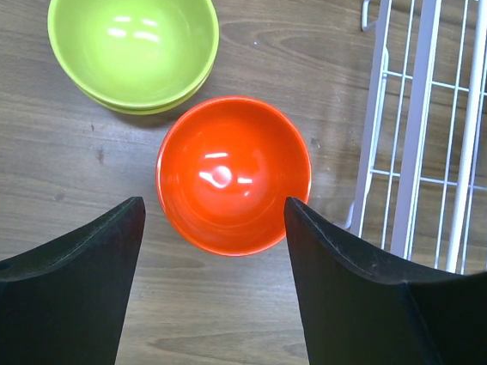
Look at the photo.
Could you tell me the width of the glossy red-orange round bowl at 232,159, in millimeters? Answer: roughly 110 millimeters
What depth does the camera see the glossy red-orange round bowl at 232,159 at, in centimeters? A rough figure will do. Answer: roughly 27 centimeters
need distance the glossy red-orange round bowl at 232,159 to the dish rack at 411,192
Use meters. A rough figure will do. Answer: roughly 0.13 meters
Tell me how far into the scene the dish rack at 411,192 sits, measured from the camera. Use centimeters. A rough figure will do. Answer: roughly 21 centimeters
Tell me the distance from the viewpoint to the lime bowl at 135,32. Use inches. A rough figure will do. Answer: roughly 10 inches
